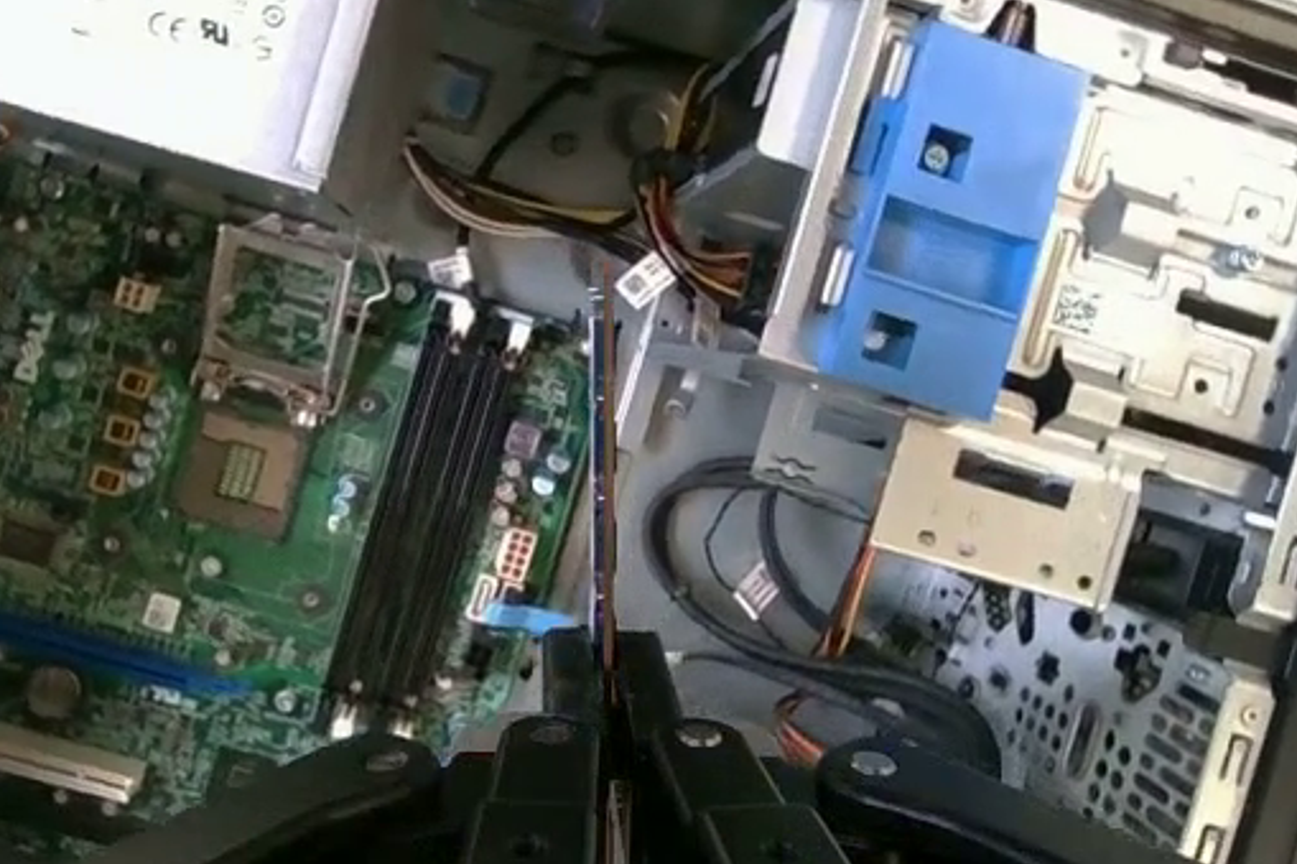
Longest side of the blue drive bracket located at column 959, row 159 — how long?
(A) 8.1 centimetres
(B) 4.3 centimetres
Answer: (A) 8.1 centimetres
Width of the blue drive bracket located at column 959, row 159 please.
(A) 2.9 centimetres
(B) 4.4 centimetres
(C) 6.7 centimetres
Answer: (B) 4.4 centimetres
